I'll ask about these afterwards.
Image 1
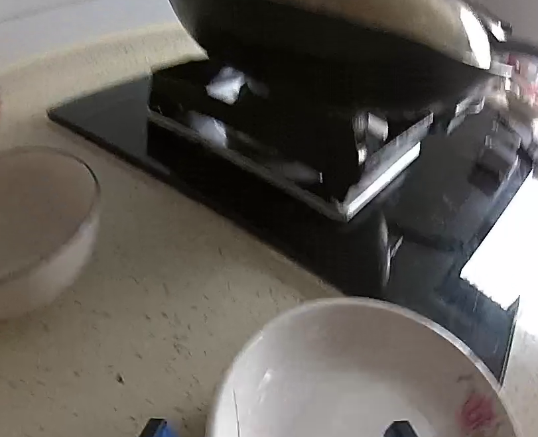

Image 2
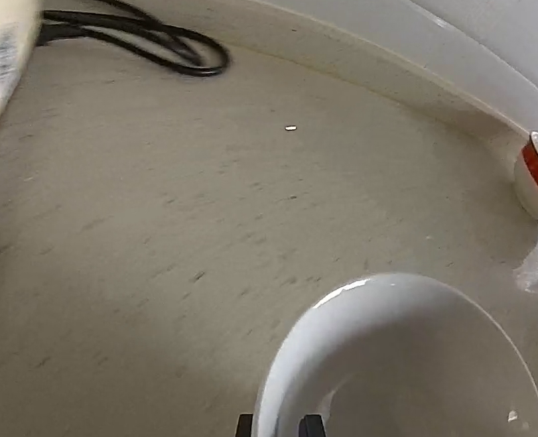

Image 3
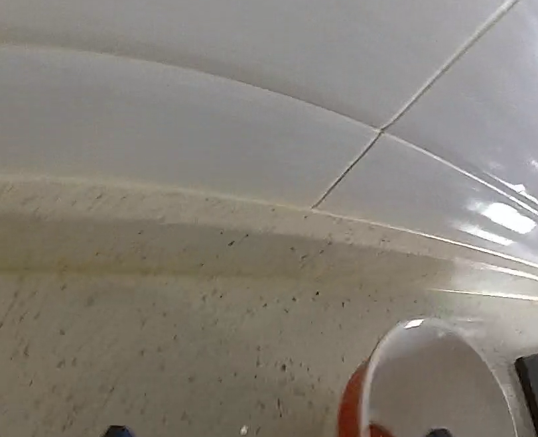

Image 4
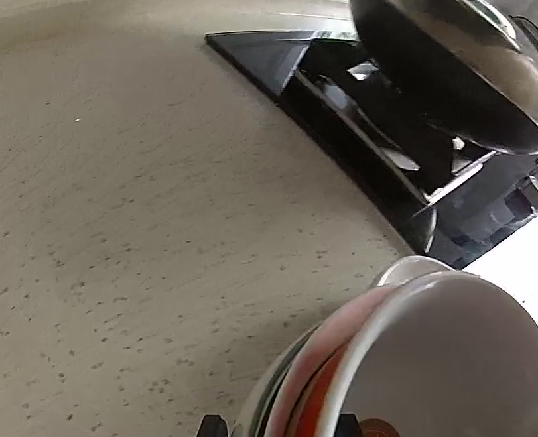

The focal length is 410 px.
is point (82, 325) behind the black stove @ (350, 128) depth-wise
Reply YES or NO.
NO

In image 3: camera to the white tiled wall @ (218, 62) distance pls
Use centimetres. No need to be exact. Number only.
14

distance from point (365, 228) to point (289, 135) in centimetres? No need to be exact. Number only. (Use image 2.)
8

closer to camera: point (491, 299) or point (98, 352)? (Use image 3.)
point (98, 352)

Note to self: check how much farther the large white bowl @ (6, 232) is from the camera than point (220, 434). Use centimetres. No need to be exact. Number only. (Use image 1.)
9

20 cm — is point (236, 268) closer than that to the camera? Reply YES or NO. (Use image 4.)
NO

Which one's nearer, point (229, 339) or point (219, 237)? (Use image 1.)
point (229, 339)

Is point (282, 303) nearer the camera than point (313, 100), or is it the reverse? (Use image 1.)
point (282, 303)

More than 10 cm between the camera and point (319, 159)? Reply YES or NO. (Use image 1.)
YES

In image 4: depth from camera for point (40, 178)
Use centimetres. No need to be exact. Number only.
24

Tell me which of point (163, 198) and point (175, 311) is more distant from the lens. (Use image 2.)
point (163, 198)

